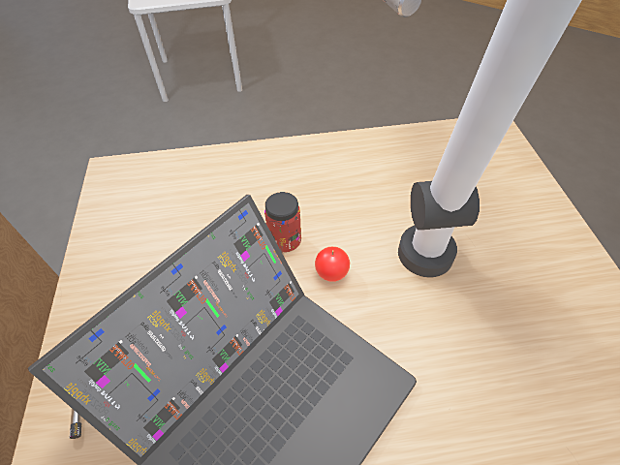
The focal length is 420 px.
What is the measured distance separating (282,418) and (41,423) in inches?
13.57

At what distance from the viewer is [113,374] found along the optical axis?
0.512 metres

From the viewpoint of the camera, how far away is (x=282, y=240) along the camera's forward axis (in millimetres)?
741

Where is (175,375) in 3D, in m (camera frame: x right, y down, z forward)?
(-0.181, 0.193, 0.569)

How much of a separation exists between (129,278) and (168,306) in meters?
0.242

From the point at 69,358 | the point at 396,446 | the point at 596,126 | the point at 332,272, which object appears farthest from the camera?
the point at 596,126

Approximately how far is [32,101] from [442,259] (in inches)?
90.51

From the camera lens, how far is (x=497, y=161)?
0.916m

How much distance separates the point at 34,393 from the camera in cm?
62.5

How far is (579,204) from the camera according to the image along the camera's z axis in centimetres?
167.1

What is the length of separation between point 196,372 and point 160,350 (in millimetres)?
69

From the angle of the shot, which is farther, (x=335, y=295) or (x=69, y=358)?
(x=335, y=295)

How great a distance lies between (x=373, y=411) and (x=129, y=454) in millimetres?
327

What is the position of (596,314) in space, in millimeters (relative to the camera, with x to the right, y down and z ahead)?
(470, 134, 690)

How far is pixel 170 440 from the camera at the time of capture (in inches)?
22.53

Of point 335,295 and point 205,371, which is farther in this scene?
point 335,295

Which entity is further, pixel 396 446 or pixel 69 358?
pixel 396 446

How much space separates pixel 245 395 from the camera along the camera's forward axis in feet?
1.988

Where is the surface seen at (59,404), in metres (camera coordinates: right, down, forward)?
(-0.366, 0.251, 0.615)

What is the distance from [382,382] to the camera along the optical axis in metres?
0.616

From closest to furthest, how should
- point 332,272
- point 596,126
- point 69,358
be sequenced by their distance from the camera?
1. point 69,358
2. point 332,272
3. point 596,126

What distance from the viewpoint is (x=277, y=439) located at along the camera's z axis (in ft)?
1.870

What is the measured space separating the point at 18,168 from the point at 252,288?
174.3 cm
